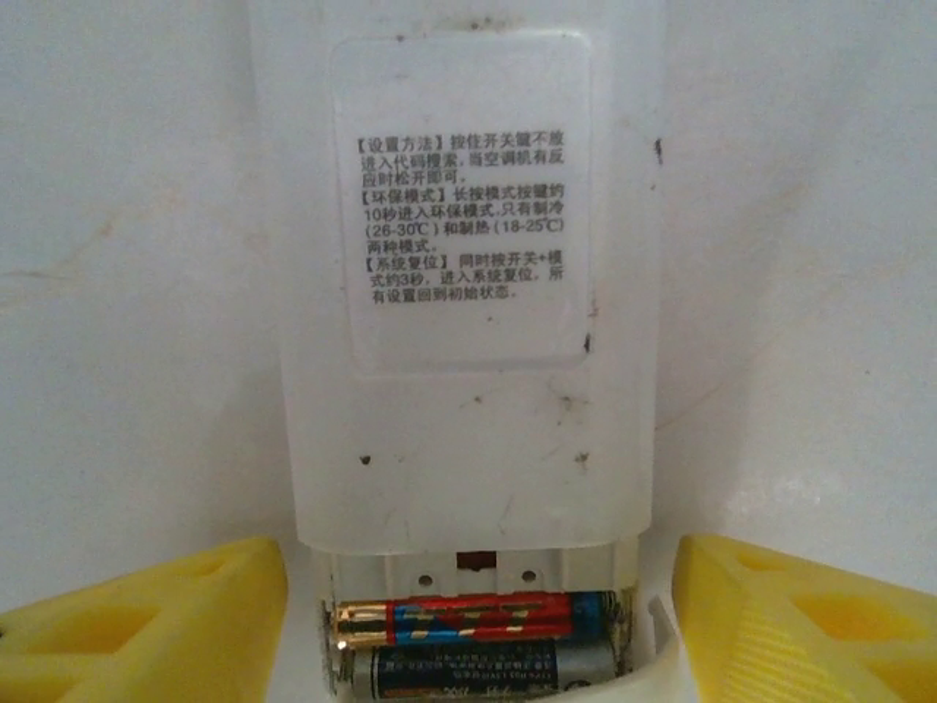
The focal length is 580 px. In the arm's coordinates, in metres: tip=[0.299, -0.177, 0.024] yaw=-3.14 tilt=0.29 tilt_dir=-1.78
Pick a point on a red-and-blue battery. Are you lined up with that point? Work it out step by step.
Red-and-blue battery: pixel (469, 618)
Where the gripper would land: (479, 564)
Gap right in the picture: about -0.002 m
Gap up in the picture: about -0.004 m
Picture right, in the arm's axes = (cos(yaw), sin(yaw)) = (cos(-3.14), sin(-3.14)) = (-1.000, -0.002)
Picture up, in the arm's axes = (-sin(yaw), cos(yaw)) = (0.002, -1.000)
Move = gap right * picture right + gap up * picture up = -0.002 * (-1.000, -0.002) + (-0.004) * (0.002, -1.000) = (0.002, 0.004) m
Goal = tip + move = (0.299, -0.177) + (0.002, 0.004) = (0.301, -0.173) m
Distance to move = sqrt(0.002^2 + 0.004^2) = 0.004 m
Lined up (within 0.02 m)? 0.004 < 0.02, so yes
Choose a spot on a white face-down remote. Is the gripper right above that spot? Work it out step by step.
White face-down remote: pixel (469, 293)
Where the gripper would land: (479, 564)
Gap right in the picture: about -0.001 m
Gap up in the picture: about 0.044 m
Picture right, in the arm's axes = (cos(yaw), sin(yaw)) = (cos(-3.14), sin(-3.14)) = (-1.000, -0.002)
Picture up, in the arm's axes = (-sin(yaw), cos(yaw)) = (0.002, -1.000)
Move = gap right * picture right + gap up * picture up = -0.001 * (-1.000, -0.002) + 0.044 * (0.002, -1.000) = (0.001, -0.044) m
Goal = tip + move = (0.299, -0.177) + (0.001, -0.044) = (0.300, -0.221) m
Distance to move = sqrt(0.001^2 + (-0.044)^2) = 0.044 m
Lined up (within 0.02 m)? 0.044 >= 0.02, so no
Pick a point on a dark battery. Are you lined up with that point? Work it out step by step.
Dark battery: pixel (483, 671)
Where the gripper would land: (479, 564)
Gap right in the picture: about 0.000 m
Gap up in the picture: about -0.012 m
Picture right, in the arm's axes = (cos(yaw), sin(yaw)) = (cos(-3.14), sin(-3.14)) = (-1.000, -0.002)
Picture up, in the arm's axes = (-sin(yaw), cos(yaw)) = (0.002, -1.000)
Move = gap right * picture right + gap up * picture up = 0.000 * (-1.000, -0.002) + (-0.012) * (0.002, -1.000) = (0.000, 0.012) m
Goal = tip + move = (0.299, -0.177) + (0.000, 0.012) = (0.299, -0.165) m
Distance to move = sqrt(0.000^2 + 0.012^2) = 0.012 m
Lined up (within 0.02 m)? 0.012 < 0.02, so yes
